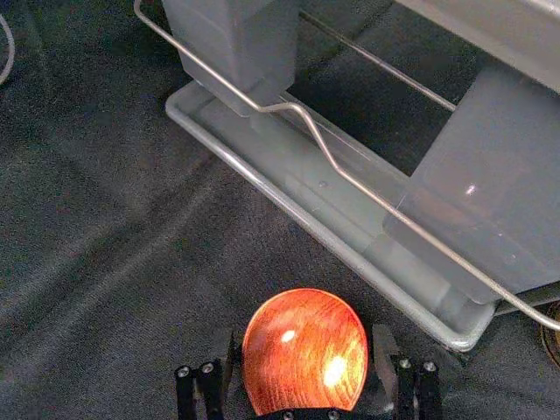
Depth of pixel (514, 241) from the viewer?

Its depth is about 11.7 cm.

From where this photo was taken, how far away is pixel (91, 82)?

26.2 cm, roughly.

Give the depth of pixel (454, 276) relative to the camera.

It's about 16.0 cm away.

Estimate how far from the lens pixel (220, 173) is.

Maybe 23.0 cm.

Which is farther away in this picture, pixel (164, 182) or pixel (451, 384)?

It's pixel (164, 182).

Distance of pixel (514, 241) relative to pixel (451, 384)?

Estimated: 10.5 cm.

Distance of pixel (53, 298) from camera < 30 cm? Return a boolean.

true

